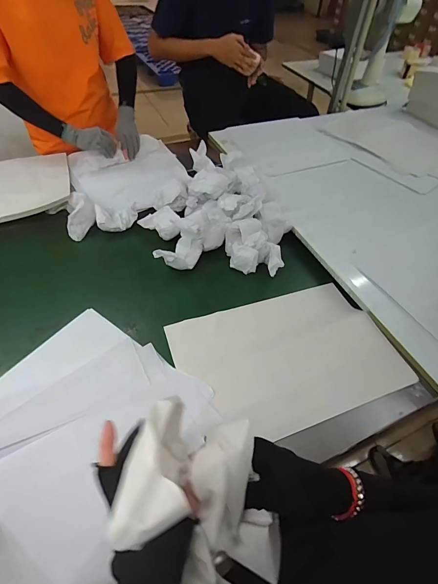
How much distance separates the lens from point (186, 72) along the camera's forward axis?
159.2cm

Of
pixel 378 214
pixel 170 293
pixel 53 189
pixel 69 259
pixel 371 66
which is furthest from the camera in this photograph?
pixel 371 66

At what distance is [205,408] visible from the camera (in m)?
0.608

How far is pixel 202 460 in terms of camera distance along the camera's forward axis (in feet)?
0.970

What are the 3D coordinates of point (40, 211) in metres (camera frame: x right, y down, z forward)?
(-0.564, -0.254, 1.015)

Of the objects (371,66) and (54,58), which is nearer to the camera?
(54,58)

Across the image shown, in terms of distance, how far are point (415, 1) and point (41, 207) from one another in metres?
2.182

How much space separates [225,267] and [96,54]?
0.887m

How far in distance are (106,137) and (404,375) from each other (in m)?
1.099

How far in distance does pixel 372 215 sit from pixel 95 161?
1.015m

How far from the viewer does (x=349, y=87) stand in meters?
1.612

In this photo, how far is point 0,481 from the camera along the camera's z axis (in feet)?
1.679

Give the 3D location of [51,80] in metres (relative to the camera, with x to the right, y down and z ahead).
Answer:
(-0.538, -0.679, 1.032)

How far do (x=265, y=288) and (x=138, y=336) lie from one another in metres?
0.353

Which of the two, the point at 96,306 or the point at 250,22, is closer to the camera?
the point at 96,306

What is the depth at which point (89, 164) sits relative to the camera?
3.664 ft

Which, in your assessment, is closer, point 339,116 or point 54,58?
point 54,58

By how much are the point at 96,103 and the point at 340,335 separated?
1.125m

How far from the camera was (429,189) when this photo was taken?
1.148 m

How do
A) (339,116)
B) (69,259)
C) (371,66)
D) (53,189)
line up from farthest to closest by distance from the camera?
1. (371,66)
2. (339,116)
3. (53,189)
4. (69,259)

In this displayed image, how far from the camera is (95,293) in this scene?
0.884 metres

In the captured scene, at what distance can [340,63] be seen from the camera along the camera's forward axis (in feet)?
5.098

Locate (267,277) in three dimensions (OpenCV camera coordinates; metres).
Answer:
(0.130, -0.039, 0.868)
